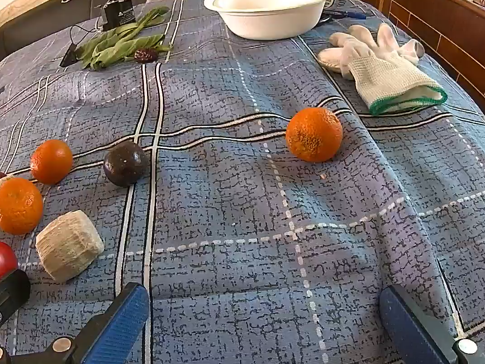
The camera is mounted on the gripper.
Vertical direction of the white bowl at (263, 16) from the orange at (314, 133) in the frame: up
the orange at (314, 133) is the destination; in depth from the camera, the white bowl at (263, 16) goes closer
